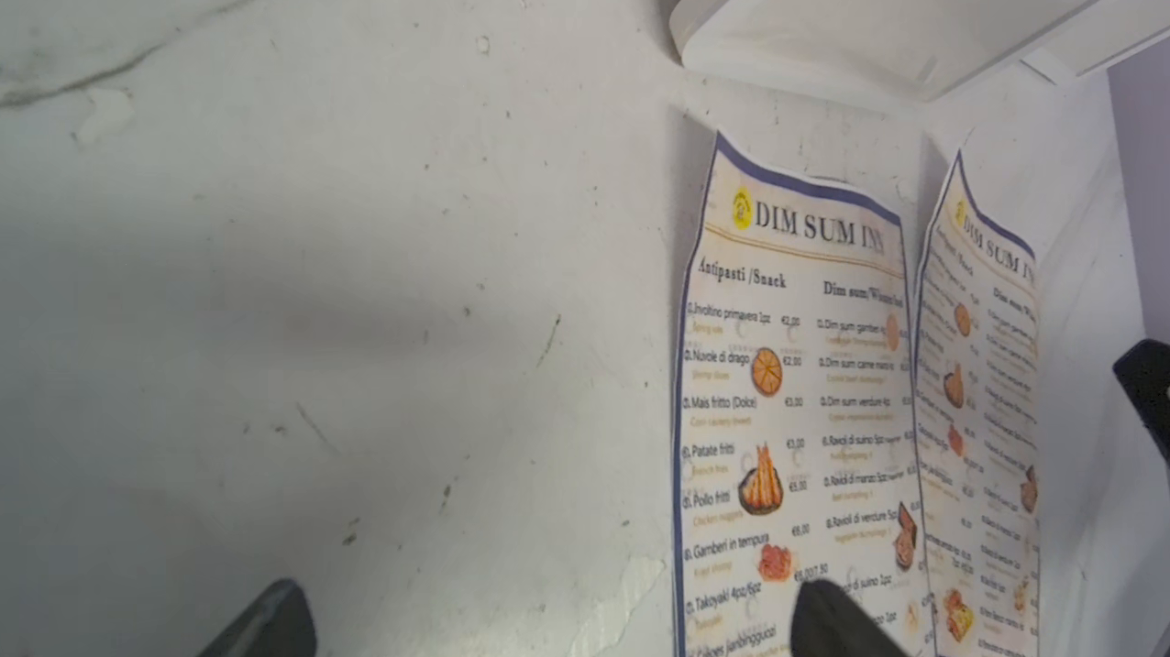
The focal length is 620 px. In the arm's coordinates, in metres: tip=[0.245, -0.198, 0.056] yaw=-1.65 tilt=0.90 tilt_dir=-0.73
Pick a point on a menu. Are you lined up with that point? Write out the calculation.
Menu: at (811, 486)
Going straight down, the gripper lands at: (447, 563)
Error right in the picture ≈ 0.132 m
Error up in the picture ≈ 0.004 m
Picture right, in the arm's axes = (cos(yaw), sin(yaw)) = (cos(-1.65), sin(-1.65)) = (-0.079, -0.997)
Picture up, in the arm's axes = (-sin(yaw), cos(yaw)) = (0.997, -0.079)
Move = error right * picture right + error up * picture up = 0.132 * (-0.079, -0.997) + 0.004 * (0.997, -0.079) = (-0.006, -0.132) m
Target = tip + move = (0.245, -0.198) + (-0.006, -0.132) = (0.239, -0.330) m
Length of the move = sqrt((-0.006)^2 + (-0.132)^2) = 0.132 m
Lined up (within 0.02 m)? 0.132 >= 0.02, so no
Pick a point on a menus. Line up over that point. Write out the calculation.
Menus: at (976, 352)
Going straight down, the gripper lands at: (447, 563)
Error right in the picture ≈ 0.277 m
Error up in the picture ≈ 0.052 m
Picture right, in the arm's axes = (cos(yaw), sin(yaw)) = (cos(-1.65), sin(-1.65)) = (-0.079, -0.997)
Picture up, in the arm's axes = (-sin(yaw), cos(yaw)) = (0.997, -0.079)
Move = error right * picture right + error up * picture up = 0.277 * (-0.079, -0.997) + 0.052 * (0.997, -0.079) = (0.030, -0.280) m
Target = tip + move = (0.245, -0.198) + (0.030, -0.280) = (0.275, -0.478) m
Length of the move = sqrt(0.030^2 + (-0.280)^2) = 0.282 m
Lined up before moving (within 0.02 m)? 0.282 >= 0.02, so no
